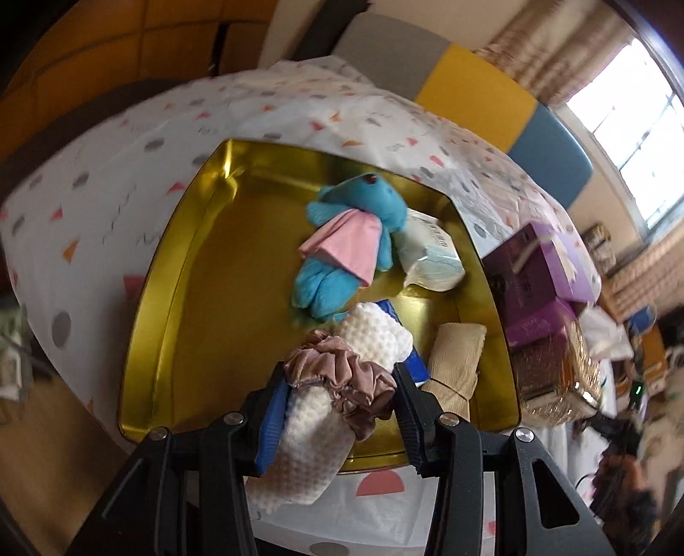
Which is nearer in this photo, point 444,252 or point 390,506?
point 390,506

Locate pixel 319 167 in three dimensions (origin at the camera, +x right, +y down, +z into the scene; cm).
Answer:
(-2.2, -14.8, 26.8)

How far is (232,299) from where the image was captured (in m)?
0.193

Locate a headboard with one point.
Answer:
(470, 89)

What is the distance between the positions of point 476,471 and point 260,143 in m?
0.305

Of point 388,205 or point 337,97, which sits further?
point 337,97

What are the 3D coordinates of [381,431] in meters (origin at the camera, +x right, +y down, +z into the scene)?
(0.031, 0.099, 0.178)

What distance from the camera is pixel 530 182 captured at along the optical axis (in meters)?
0.636

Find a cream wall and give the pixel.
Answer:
(299, 25)

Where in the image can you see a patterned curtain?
(551, 56)

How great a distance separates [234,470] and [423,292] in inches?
9.58

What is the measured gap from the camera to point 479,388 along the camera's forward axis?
8.53 inches

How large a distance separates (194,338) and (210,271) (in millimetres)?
59

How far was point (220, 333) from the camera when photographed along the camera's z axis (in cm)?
17.7

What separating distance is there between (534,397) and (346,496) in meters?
0.200

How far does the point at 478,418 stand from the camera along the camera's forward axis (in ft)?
0.673

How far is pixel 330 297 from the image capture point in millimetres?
196

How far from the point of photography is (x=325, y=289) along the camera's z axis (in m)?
0.194

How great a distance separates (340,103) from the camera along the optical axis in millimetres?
421

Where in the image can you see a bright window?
(641, 141)

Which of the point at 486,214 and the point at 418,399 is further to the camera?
the point at 486,214
